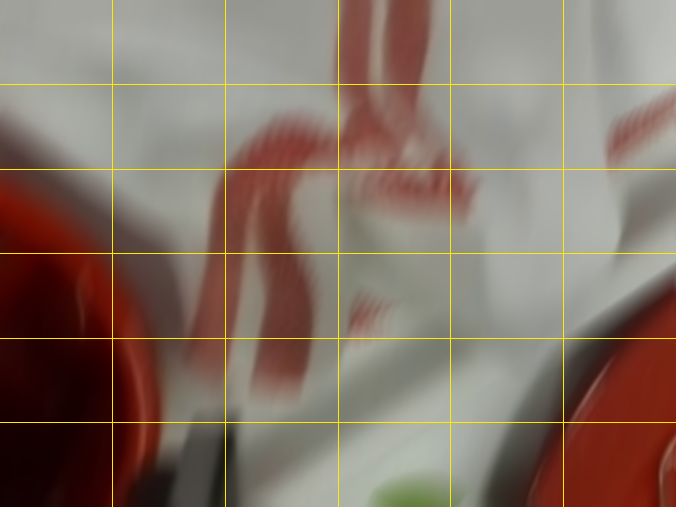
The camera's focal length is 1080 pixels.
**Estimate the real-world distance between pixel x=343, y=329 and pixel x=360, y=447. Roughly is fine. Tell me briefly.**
Looks like 72 mm.

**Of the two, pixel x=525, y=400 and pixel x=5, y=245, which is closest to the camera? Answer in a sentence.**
That's pixel x=5, y=245.

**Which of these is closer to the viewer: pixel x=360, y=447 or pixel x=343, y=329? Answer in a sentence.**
Pixel x=343, y=329 sits closer.

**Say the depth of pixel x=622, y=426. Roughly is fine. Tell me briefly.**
Approximately 287 mm.

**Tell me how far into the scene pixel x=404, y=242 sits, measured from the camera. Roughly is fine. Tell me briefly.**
Maybe 182 mm.

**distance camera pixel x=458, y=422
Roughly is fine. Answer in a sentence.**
It's about 290 mm away.

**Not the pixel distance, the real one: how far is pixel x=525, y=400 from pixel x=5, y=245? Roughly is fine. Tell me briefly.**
Approximately 147 mm.

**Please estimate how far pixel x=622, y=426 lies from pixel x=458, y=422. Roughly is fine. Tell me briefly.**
Around 43 mm, point to point.

